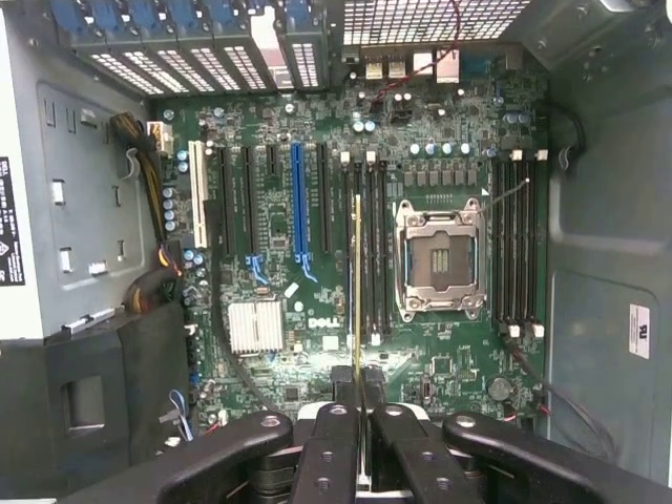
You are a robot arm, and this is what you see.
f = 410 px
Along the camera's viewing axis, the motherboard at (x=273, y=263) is 14.0 inches out.
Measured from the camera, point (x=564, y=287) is 13.0 inches away.
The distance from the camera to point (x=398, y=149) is 13.5 inches.
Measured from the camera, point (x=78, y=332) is 9.3 inches away.
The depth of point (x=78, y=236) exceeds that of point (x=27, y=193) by 1.5 inches.
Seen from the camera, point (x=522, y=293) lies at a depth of 13.8 inches.
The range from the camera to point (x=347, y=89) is 13.4 inches.
